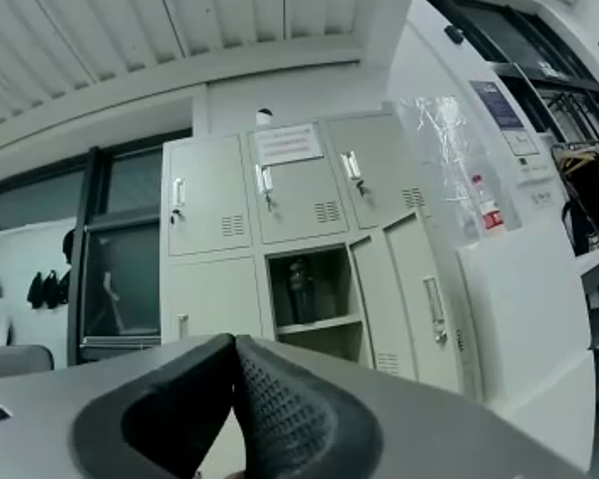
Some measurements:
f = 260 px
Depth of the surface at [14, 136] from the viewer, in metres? 1.267
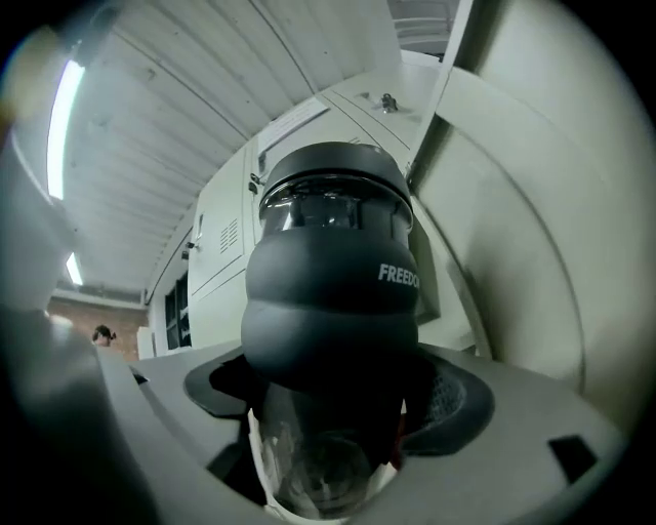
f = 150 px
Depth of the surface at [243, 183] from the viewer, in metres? 0.348
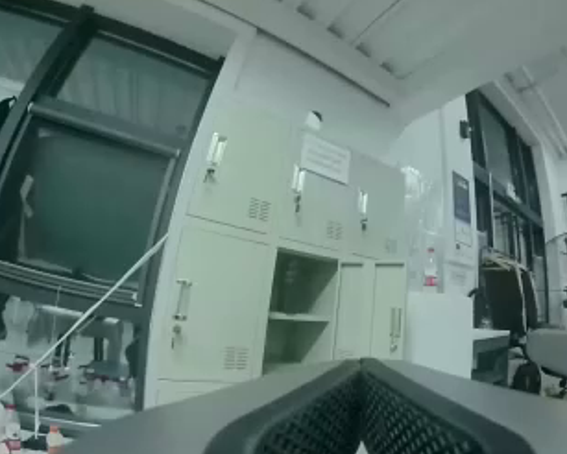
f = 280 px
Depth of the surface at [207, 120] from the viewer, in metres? 0.917
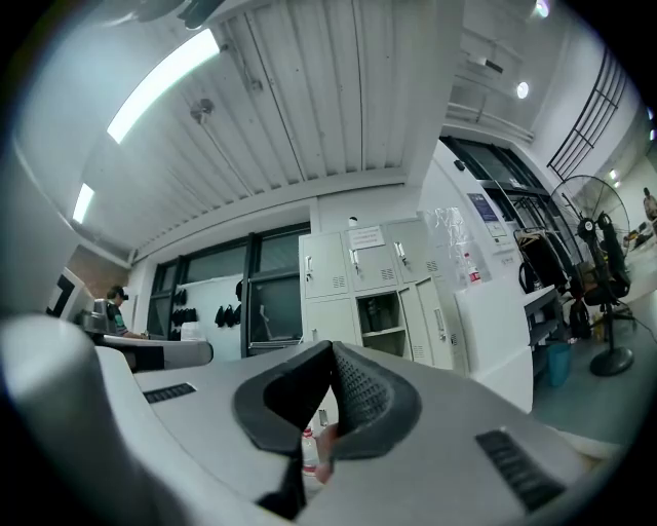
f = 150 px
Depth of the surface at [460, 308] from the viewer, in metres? 0.770
